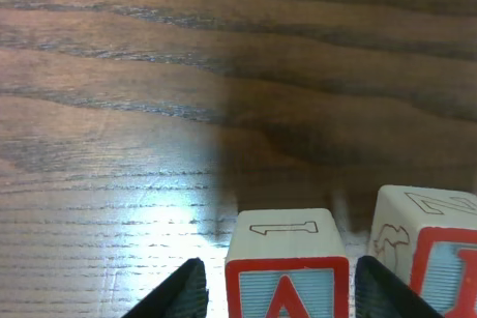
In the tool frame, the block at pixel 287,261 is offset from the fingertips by 0.1 in to the right, 0.7 in up and 0.4 in back.
